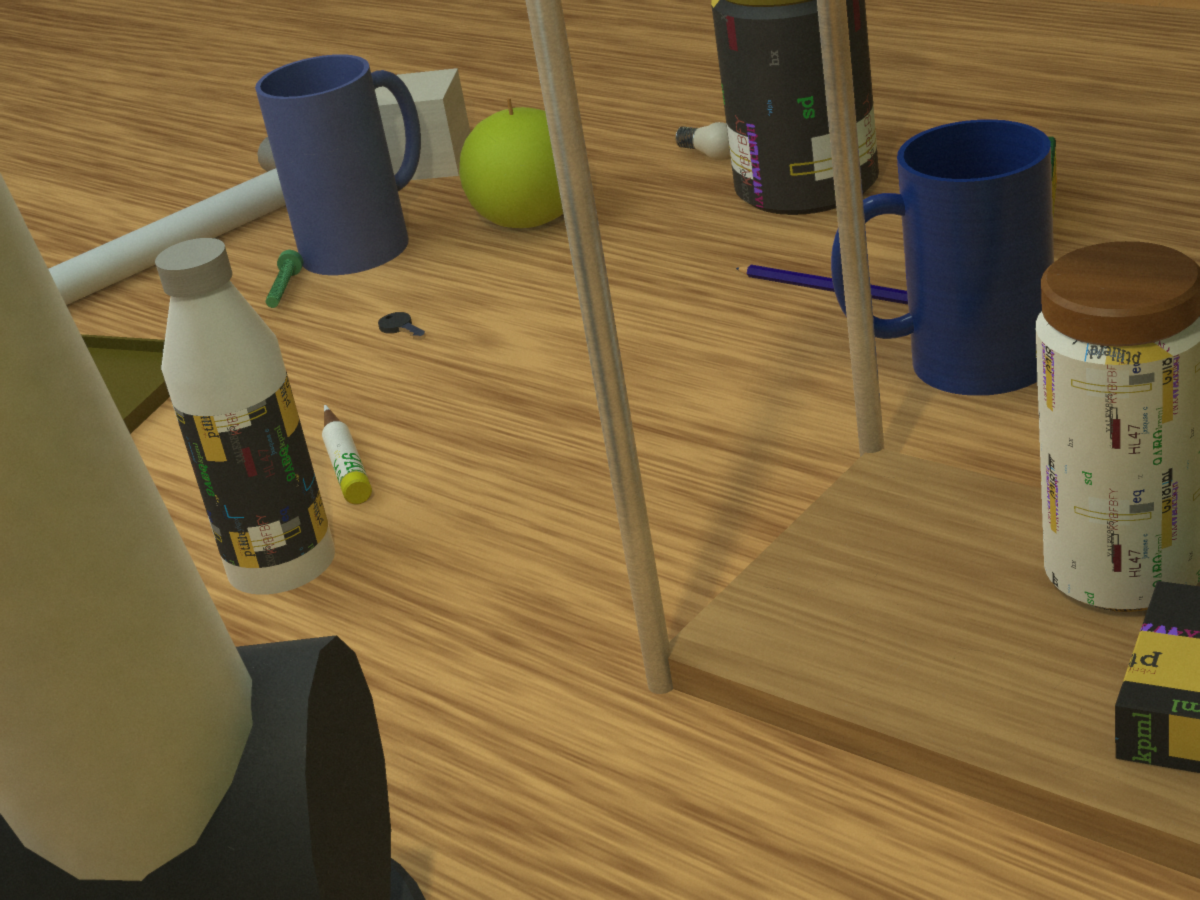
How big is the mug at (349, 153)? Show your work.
True size ≈ 13.1 cm
Opposite edges: (324, 55), (379, 265)
Size in pixels = sqrt((379 - 324)^2 + (265 - 55)^2) = 217 px
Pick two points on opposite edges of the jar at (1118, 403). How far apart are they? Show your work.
True size ≈ 14.1 cm
Opposite edges: (1118, 242), (1118, 611)
Size in pixels = 611 - 242 = 369 px
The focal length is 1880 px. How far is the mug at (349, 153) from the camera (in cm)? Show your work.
Distance from the camera = focal length * true size / size in pixels = 1880 * 13.1 / 217 = 113.5 cm
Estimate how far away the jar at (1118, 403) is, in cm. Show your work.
Distance from the camera = focal length * true size / size in pixels = 1880 * 14.1 / 369 = 71.8 cm
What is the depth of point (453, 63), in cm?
143.2
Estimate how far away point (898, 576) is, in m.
0.770
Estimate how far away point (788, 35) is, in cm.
104.8
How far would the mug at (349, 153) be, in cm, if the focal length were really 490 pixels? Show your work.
Distance from the camera = focal length * true size / size in pixels = 490 * 13.1 / 217 = 29.6 cm
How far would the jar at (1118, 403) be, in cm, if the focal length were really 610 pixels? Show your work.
Distance from the camera = focal length * true size / size in pixels = 610 * 14.1 / 369 = 23.3 cm
